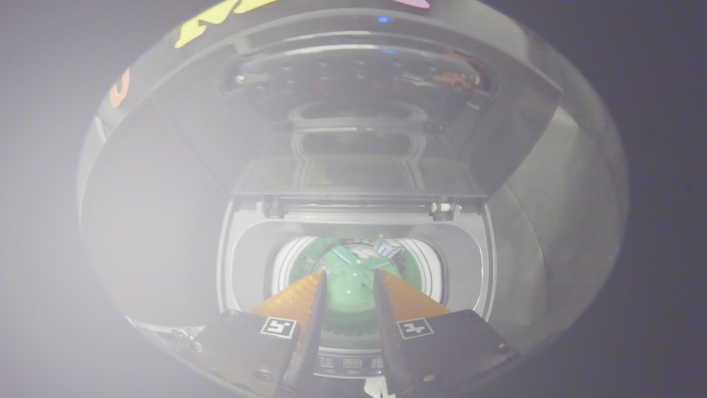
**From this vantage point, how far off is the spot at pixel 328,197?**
Estimated at 193 millimeters.

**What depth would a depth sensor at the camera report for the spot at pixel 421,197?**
Looks like 192 millimeters.

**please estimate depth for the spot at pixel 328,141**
Around 134 millimeters.

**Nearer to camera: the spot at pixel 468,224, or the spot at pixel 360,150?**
The spot at pixel 360,150, it seems.

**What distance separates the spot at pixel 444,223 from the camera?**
I'd estimate 186 millimeters.

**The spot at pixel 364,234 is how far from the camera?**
209 millimeters.

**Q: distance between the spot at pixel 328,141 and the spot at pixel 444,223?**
Around 153 millimeters, point to point.

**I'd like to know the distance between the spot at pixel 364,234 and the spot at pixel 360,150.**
Around 113 millimeters.

